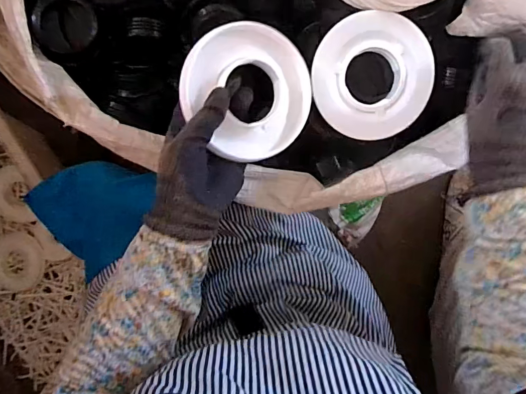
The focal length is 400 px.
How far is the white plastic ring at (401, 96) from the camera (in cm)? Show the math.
Opposite edges: (372, 10), (372, 141)
True span: about 14.1 cm
Apparent span = 141 - 10 = 131 px
Depth = focal length * true span / apparent span = 400 * 14.1 / 131 = 43.1 cm
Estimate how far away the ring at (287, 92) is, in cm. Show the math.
Opposite edges: (245, 21), (245, 162)
True span: about 13.8 cm
Apparent span = 162 - 21 = 141 px
Depth = focal length * true span / apparent span = 400 * 13.8 / 141 = 39.1 cm
